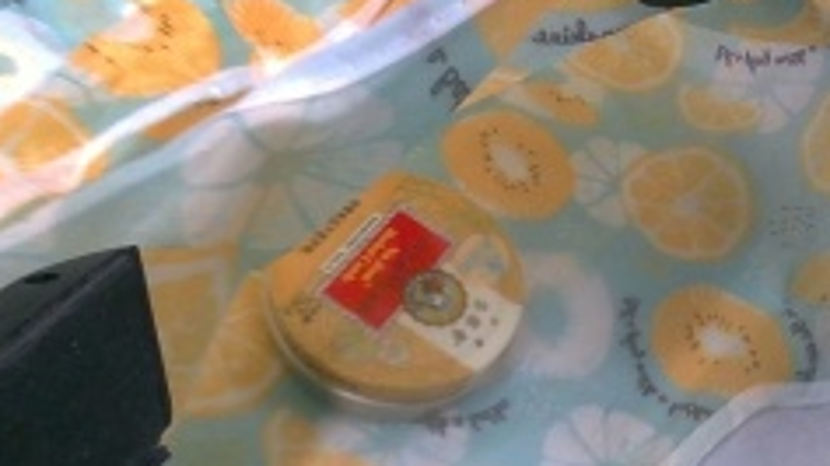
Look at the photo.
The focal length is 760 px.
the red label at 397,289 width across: 0.6 inches.
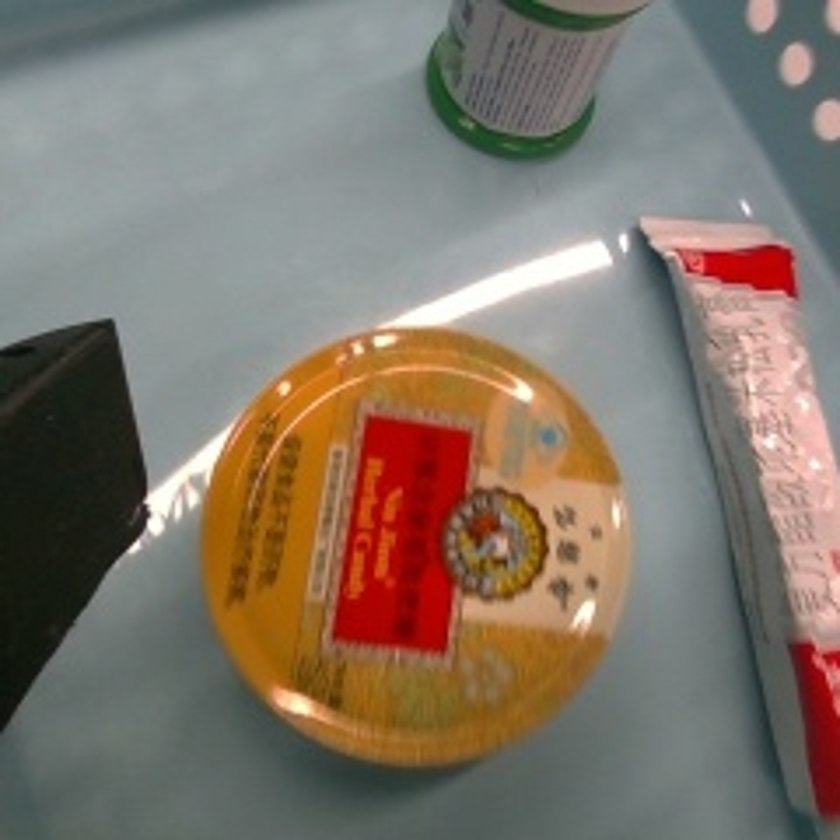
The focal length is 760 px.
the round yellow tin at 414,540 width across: 2.7 inches.
